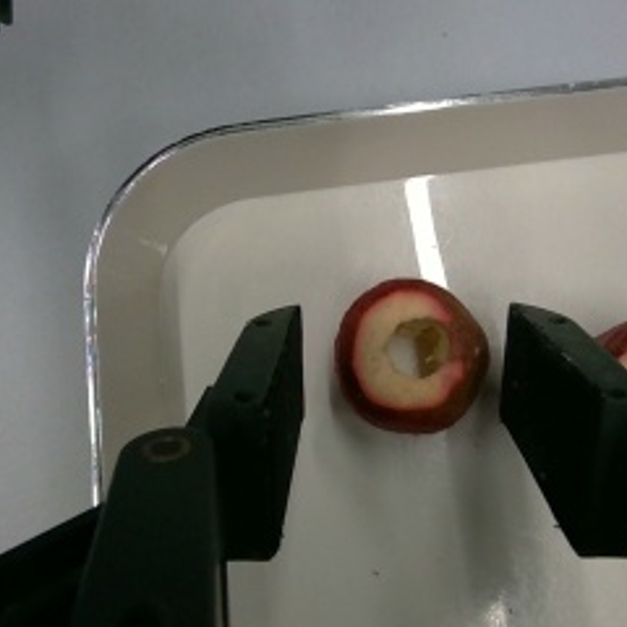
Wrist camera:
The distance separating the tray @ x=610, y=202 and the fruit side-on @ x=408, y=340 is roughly 6cm.
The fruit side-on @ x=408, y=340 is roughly 3cm across.
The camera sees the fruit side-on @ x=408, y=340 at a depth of 11cm.
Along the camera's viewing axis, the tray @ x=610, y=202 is 13cm out.
